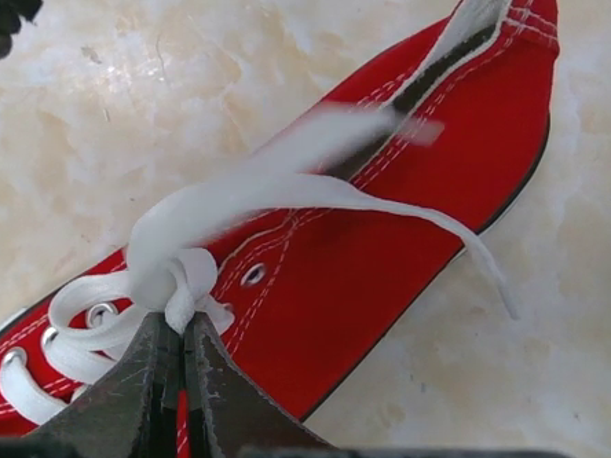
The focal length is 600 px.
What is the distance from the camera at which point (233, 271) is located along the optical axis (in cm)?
16.2

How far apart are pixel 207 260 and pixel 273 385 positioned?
0.152 ft

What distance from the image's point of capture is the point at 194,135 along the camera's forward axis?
0.219 meters

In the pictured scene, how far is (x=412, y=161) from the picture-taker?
0.574 feet

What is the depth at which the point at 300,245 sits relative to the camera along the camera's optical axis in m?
0.168

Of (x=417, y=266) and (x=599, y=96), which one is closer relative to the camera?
(x=417, y=266)

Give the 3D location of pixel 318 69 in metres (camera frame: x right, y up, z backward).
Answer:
(0.004, 0.059, -0.225)

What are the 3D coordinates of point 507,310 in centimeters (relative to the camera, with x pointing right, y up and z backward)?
(6.7, -2.8, -21.7)

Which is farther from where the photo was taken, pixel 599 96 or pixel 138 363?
pixel 599 96

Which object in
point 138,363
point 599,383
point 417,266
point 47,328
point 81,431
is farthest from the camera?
point 599,383

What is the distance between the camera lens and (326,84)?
224 millimetres

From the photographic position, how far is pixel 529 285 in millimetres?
218

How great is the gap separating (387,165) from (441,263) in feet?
0.112

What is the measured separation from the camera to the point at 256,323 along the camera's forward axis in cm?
16.9

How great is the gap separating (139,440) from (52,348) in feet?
0.329

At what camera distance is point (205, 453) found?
0.068 meters

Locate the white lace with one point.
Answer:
[191, 273]

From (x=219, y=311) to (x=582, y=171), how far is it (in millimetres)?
140

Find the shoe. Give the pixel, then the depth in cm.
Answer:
[398,186], 17.5 cm
